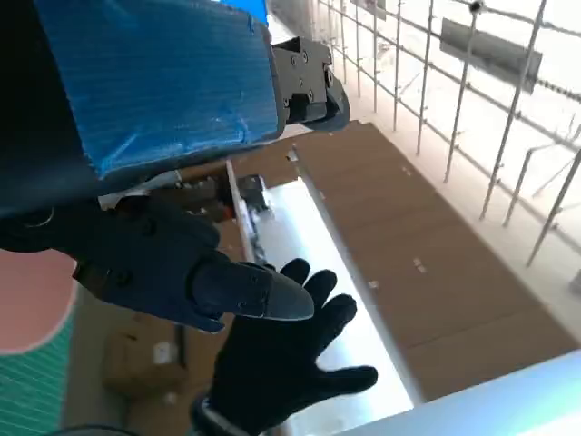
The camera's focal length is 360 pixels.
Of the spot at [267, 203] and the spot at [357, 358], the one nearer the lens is the spot at [357, 358].
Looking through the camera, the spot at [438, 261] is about 2.4 m away.
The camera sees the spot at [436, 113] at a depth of 3.5 m.
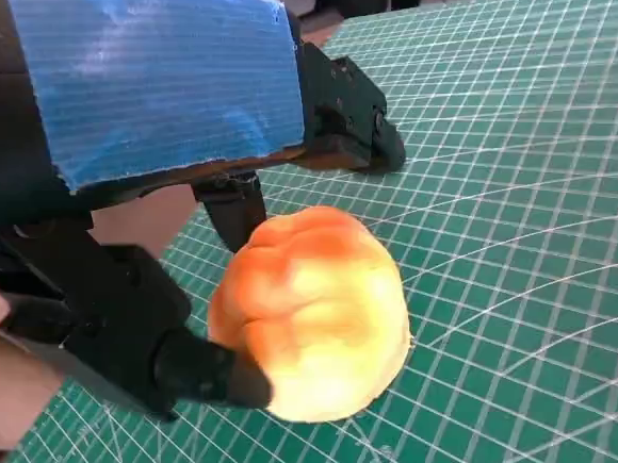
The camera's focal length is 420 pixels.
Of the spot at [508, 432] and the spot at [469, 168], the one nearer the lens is the spot at [508, 432].
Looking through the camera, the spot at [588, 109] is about 0.2 m away.
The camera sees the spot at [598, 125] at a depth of 0.2 m.
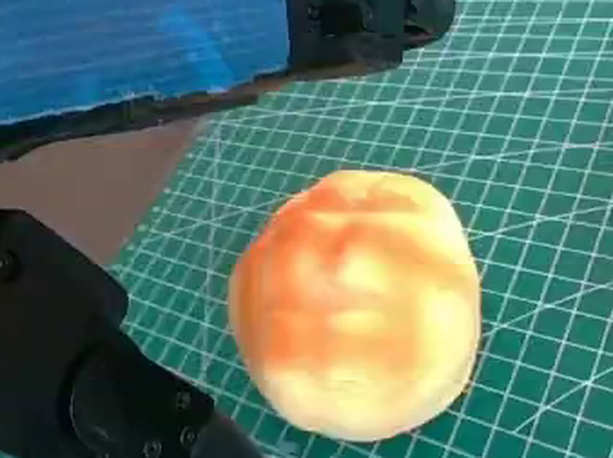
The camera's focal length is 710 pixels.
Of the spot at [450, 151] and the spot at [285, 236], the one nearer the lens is the spot at [285, 236].
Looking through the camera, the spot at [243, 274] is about 0.2 m away.
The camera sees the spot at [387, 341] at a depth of 0.2 m.
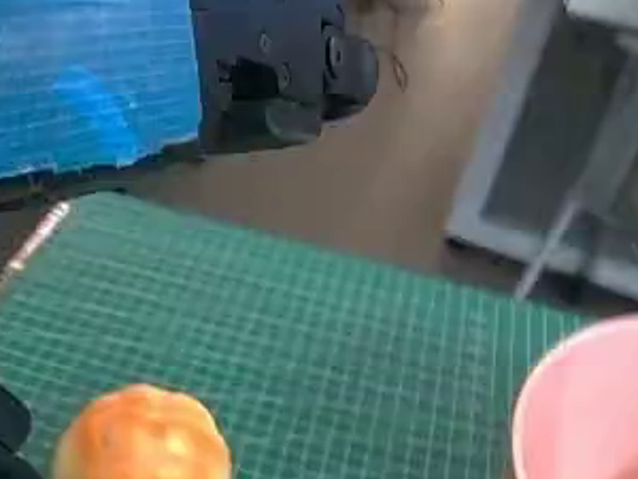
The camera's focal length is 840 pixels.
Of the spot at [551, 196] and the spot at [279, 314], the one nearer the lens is the spot at [279, 314].
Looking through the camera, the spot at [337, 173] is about 1.7 m away.
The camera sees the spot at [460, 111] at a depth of 2.0 m.
